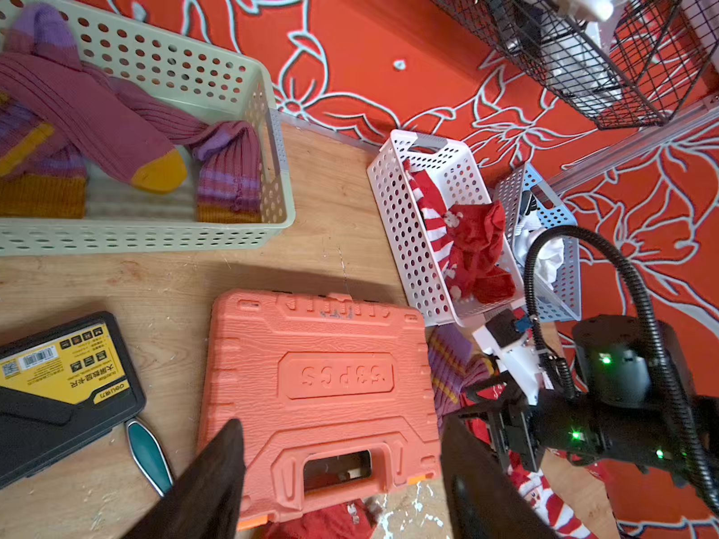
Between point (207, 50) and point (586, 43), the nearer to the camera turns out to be point (586, 43).
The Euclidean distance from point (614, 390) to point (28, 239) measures 0.49 m.
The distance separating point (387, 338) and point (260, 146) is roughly 0.27 m.
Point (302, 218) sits 0.42 m from the camera.
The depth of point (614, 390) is 0.27 m.
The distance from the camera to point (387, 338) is 0.38 m.
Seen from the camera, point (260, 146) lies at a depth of 0.36 m.
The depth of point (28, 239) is 0.22 m.
